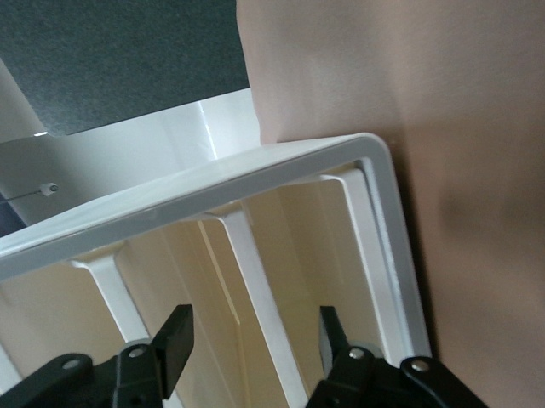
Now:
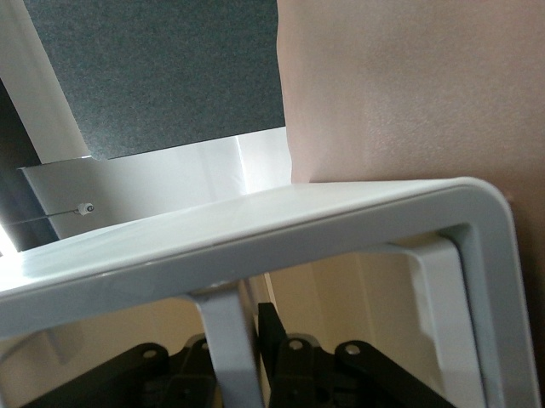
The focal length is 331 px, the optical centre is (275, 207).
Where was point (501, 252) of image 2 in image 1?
[385, 172]
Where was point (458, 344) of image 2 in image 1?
[368, 227]
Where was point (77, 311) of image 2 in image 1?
[153, 224]
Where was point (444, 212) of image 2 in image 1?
[352, 152]
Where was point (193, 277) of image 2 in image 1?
[217, 199]
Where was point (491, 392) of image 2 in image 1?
[386, 251]
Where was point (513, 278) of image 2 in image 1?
[392, 186]
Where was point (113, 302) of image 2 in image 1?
[173, 217]
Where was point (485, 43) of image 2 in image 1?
[373, 50]
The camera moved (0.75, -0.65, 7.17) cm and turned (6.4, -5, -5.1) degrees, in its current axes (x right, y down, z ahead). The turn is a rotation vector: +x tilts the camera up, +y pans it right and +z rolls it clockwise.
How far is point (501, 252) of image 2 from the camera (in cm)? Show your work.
In image 1: (385, 172)
Lens distortion: small
Without the rotation = (385, 172) rotated by (-6.4, 5, 5.1) degrees = (419, 220)
Shift in x = 419 - 501 = -82 px
Pixels from centre = 419 - 275 = 144 px
Depth = (focal length · move right - pixels from centre · move ahead) / shift = (331 · 0.75 - 144 · 7.17) / (-82) = (248.25 - 1032.48) / (-82) = -784.23 / (-82) = 9.6 cm
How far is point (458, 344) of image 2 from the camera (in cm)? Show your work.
In image 1: (368, 227)
Lens distortion: small
Without the rotation = (368, 227) rotated by (-6.4, 5, 5.1) degrees = (398, 276)
Shift in y = 276 - 344 = -68 px
Pixels from centre = 276 - 207 = 69 px
Depth = (focal length · move down - pixels from centre · move ahead) / shift = (331 · (-0.65) - 69 · 7.17) / (-68) = (-215.15 - 494.73) / (-68) = -709.88 / (-68) = 10.4 cm
